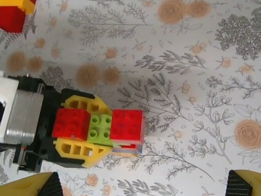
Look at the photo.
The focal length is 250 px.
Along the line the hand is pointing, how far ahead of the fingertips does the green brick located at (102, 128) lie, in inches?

About 6.5 inches along the axis.

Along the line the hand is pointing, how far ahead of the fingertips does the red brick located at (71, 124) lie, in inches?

About 6.2 inches along the axis.

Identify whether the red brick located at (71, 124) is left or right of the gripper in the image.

The answer is left.

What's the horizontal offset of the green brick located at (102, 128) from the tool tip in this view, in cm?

Roughly 4.3 centimetres left.

